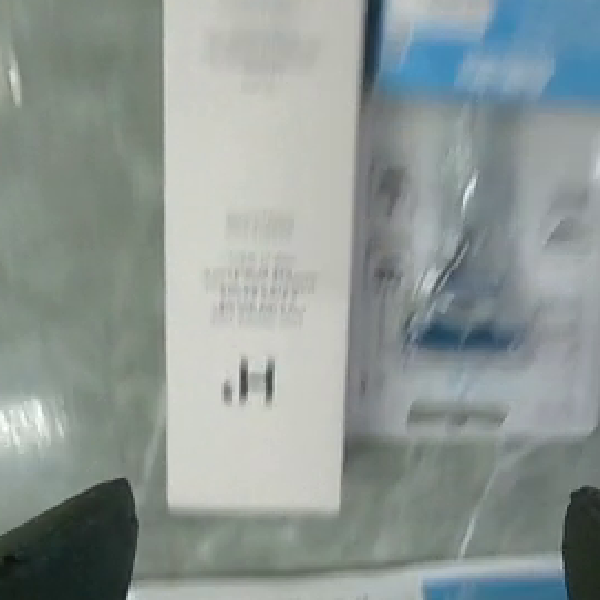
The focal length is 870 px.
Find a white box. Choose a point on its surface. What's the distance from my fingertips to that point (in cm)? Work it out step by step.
Where the fingertips would meet: at (342, 504), depth ≈ 14.9 cm
White box: at (264, 29), depth ≈ 24.5 cm
Ahead = object depth − fingertip depth = 24.5 − 14.9 = 9.6 cm
Right of the fingertips ≈ -2.5 cm
Down from the fingertips ≈ -12.2 cm
Total distance = √(ahead² + right² + down²) = √(9.6² + (-2.5)² + (-12.2)²) = 15.7 cm
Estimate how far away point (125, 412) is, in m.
0.307
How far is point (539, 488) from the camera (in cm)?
33.5
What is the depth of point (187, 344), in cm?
26.9
